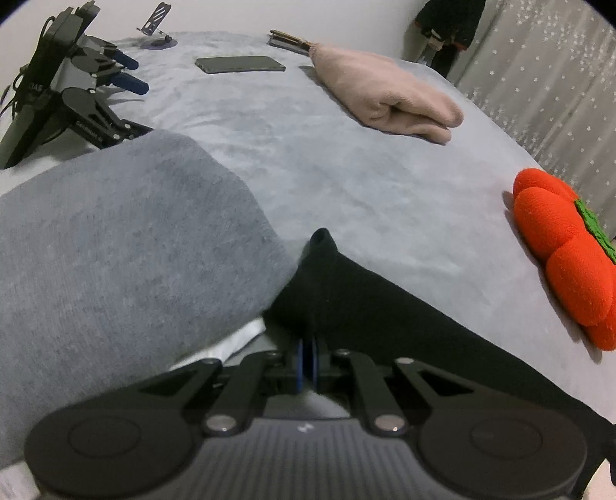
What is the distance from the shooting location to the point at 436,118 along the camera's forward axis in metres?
0.414

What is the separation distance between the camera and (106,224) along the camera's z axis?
0.422ft

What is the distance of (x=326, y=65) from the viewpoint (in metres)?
0.430

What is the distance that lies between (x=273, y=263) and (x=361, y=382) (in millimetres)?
89

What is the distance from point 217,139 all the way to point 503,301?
13.92 inches

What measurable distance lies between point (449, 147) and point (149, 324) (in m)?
0.568

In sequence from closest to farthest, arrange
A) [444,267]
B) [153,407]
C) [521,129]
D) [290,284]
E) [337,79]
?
[153,407]
[290,284]
[444,267]
[337,79]
[521,129]

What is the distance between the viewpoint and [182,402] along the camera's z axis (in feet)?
0.212

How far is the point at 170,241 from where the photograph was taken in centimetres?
13.2

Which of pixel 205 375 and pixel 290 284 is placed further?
pixel 290 284

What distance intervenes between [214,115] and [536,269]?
499 mm

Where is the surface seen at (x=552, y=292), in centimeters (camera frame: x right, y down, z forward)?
(37.7, 3.3, 31.9)

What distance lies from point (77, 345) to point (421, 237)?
28.5cm

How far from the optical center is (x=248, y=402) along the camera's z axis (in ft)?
0.221

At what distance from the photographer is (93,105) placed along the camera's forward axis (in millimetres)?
185

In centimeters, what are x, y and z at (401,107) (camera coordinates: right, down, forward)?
(15.2, -26.1, 38.8)

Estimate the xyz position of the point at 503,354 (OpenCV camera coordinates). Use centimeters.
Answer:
(16.2, 6.8, 18.9)

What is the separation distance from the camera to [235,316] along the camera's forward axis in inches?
5.35

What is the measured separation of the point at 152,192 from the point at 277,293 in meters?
0.095

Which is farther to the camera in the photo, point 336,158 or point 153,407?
point 336,158

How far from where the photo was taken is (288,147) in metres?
0.293

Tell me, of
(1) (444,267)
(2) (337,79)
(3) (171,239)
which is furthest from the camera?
(2) (337,79)

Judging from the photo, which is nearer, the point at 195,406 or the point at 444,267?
the point at 195,406
